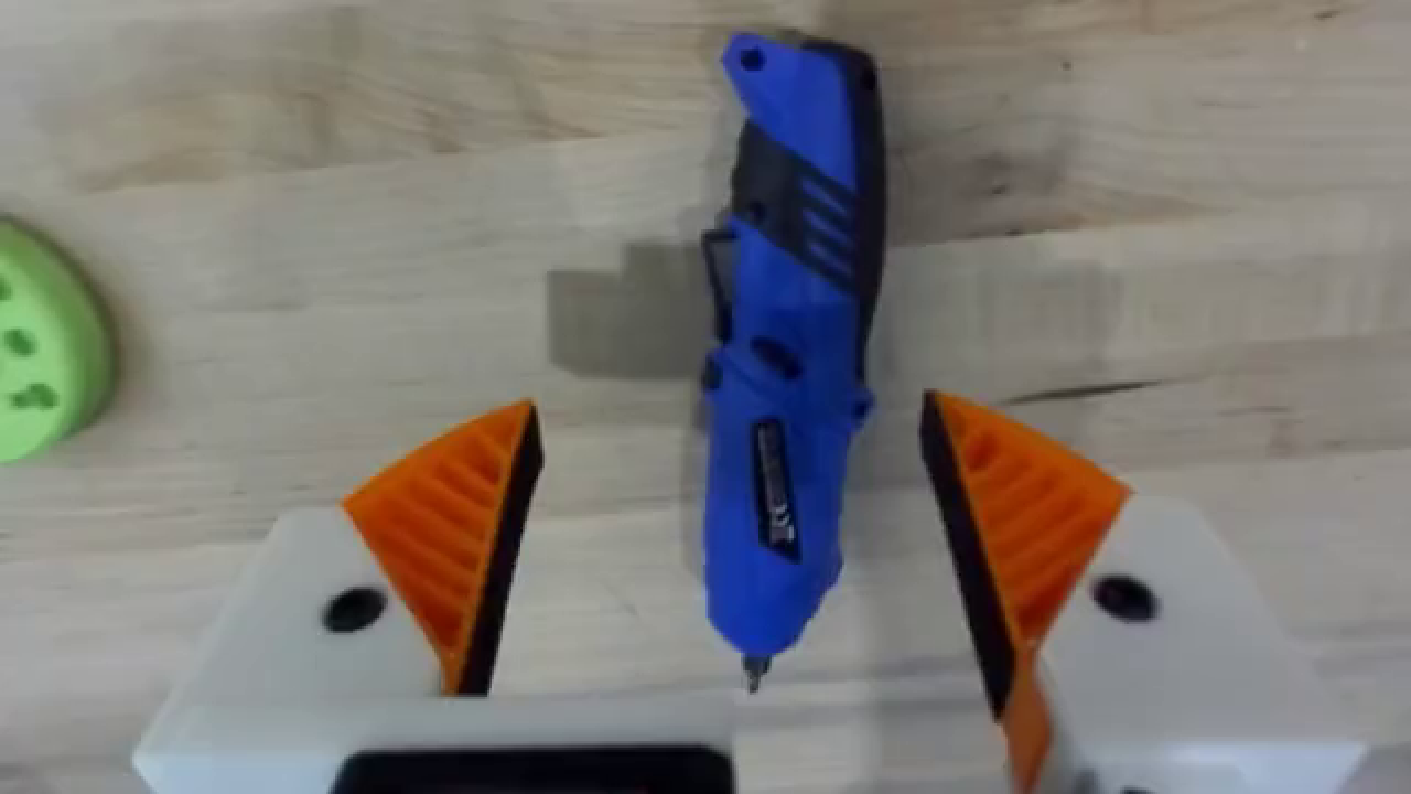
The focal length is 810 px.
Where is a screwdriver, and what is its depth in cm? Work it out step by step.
Pixel: (788, 378)
Edge pixels: (707, 360), (865, 368)
Apparent size = √((865 - 707)² + (368 - 360)²) = 158 px
Real size ≈ 5.0 cm
Depth = focal length · real size / apparent size = 810 · 5.0 / 158 = 25.6 cm
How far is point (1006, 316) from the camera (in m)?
0.281
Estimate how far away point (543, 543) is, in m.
0.316
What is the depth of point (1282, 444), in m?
0.295
